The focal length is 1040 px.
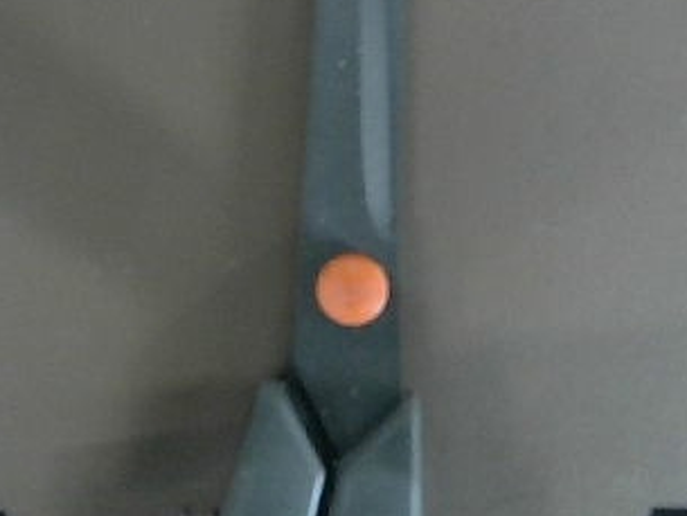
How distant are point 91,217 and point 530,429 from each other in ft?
0.241

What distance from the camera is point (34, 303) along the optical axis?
14.8cm

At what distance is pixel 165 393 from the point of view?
15.3 centimetres

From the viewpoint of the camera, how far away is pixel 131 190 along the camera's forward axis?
0.148m

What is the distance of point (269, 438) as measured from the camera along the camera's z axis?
152mm

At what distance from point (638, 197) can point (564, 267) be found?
15mm

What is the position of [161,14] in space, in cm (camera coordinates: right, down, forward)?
(-2.6, -3.4, 14.5)

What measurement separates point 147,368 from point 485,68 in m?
0.066

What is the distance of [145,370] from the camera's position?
0.500ft

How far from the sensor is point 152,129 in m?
0.147

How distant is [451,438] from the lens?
161 millimetres

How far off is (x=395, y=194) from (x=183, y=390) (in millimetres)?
43

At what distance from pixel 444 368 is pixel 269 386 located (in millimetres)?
27

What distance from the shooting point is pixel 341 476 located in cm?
15.3

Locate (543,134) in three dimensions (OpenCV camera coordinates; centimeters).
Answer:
(2.9, -1.8, 15.6)

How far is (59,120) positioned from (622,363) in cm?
9.2

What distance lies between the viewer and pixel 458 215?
156 millimetres

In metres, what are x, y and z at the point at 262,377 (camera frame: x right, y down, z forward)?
(-0.012, 0.018, 0.156)
